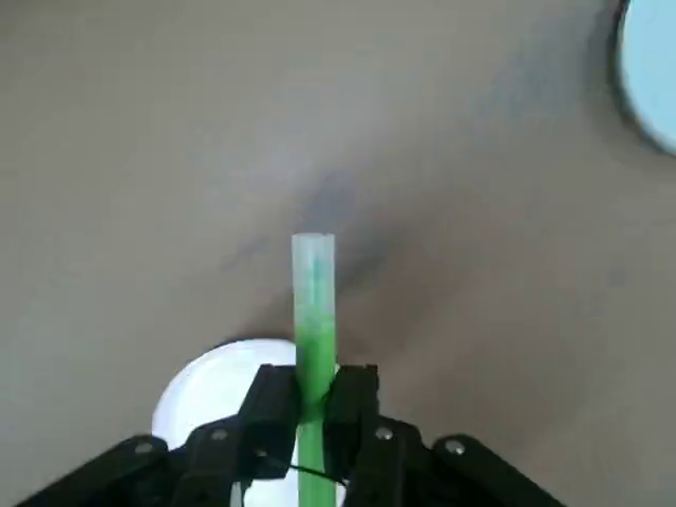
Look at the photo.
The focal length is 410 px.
**Question:** What is the distance between the camera and the surface at column 281, row 313, in cm?
**Answer:** ~34.5 cm

**Question:** How distant is the surface at column 373, row 198 from the surface at column 304, row 200, in cm?
**Answer:** ~5.6 cm

**Question:** Less than 20 cm between the lens and the surface at column 232, row 163?
**Answer:** no

**Question:** Please verify whether the lens is less than 55 cm from the surface at column 373, row 198.
**Answer:** yes

**Question:** Tell me the distance from the camera to the surface at column 207, row 27. Report lengths in cm.
**Answer:** ~30.9 cm

